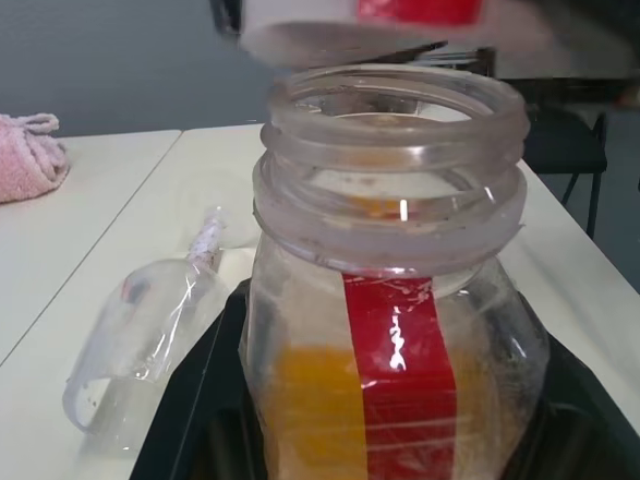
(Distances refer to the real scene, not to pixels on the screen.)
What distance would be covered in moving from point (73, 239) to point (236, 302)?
370mm

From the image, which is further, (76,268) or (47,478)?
(76,268)

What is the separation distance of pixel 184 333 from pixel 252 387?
16.4cm

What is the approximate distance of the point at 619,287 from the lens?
0.278 metres

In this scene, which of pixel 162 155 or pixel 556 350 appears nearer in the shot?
pixel 556 350

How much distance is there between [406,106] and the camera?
6.9 centimetres

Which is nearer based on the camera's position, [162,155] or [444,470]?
[444,470]

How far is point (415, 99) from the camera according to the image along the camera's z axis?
0.225 feet

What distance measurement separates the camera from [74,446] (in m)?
0.215

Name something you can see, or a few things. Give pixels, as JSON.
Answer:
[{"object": "cap", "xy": [358, 14]}, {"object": "bottle", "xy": [385, 310]}]

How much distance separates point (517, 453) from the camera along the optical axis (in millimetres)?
63

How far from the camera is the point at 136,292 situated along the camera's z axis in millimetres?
220

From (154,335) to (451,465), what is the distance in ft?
0.563

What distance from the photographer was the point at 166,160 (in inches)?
20.20

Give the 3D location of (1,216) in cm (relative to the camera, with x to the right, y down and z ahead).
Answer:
(-31.5, -2.3, 42.7)

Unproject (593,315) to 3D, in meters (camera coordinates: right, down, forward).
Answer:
(0.169, 0.047, 0.260)

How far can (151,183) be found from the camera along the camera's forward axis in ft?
1.525
